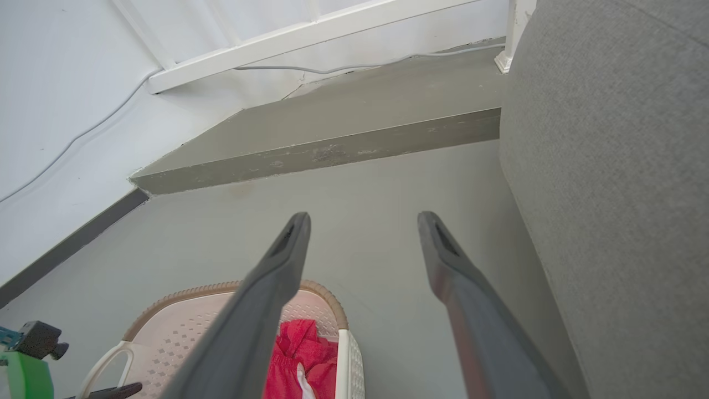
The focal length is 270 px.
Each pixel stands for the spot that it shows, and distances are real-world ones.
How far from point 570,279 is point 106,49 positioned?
3.009 ft

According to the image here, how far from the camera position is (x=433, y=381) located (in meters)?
0.316

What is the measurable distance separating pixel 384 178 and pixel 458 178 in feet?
0.473

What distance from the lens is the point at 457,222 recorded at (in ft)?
1.462

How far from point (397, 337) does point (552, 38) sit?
0.366 meters

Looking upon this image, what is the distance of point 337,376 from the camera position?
219 millimetres

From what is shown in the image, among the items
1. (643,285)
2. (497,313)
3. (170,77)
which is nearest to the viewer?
(497,313)

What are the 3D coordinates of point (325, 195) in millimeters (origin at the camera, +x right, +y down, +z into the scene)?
(-67, -3, 580)

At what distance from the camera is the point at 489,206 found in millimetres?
447

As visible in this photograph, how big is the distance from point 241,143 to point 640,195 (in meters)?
0.712

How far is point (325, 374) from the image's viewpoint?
1.017 feet

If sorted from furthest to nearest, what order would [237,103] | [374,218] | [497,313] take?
[237,103] > [374,218] > [497,313]

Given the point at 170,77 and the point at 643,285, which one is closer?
the point at 643,285

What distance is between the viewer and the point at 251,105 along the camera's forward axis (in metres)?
0.846

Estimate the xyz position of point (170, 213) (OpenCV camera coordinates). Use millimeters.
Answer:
(-494, 45, 703)

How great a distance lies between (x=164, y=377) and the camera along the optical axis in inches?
12.84

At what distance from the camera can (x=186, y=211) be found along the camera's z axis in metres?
0.688

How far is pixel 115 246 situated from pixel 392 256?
0.731 meters

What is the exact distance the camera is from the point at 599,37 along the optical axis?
0.177 metres

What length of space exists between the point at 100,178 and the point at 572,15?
98.3cm

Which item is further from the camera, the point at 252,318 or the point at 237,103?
the point at 237,103

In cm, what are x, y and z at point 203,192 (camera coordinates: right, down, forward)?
(-41.9, -1.2, 72.6)
